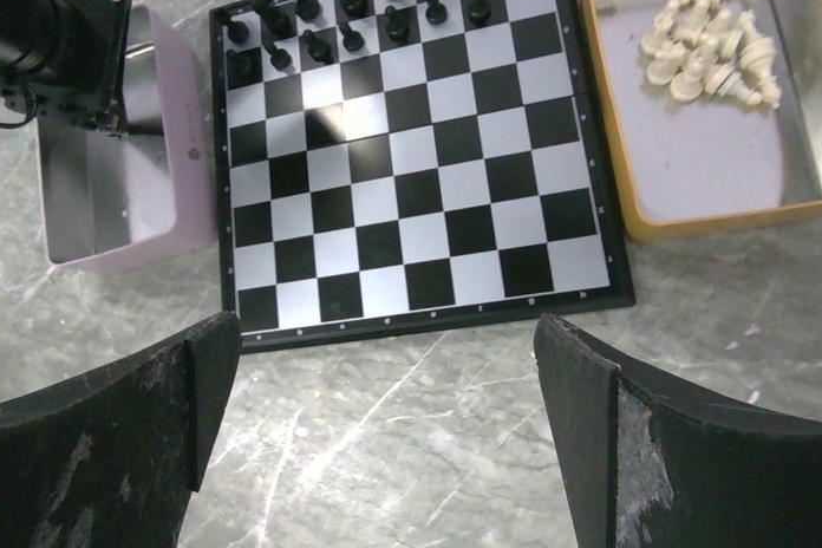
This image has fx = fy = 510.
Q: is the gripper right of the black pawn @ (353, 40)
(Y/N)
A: Y
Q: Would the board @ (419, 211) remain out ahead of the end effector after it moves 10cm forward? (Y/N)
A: Y
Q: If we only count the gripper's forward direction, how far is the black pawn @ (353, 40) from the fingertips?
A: 29cm
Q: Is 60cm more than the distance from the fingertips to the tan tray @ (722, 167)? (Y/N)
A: Y
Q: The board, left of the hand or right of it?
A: right
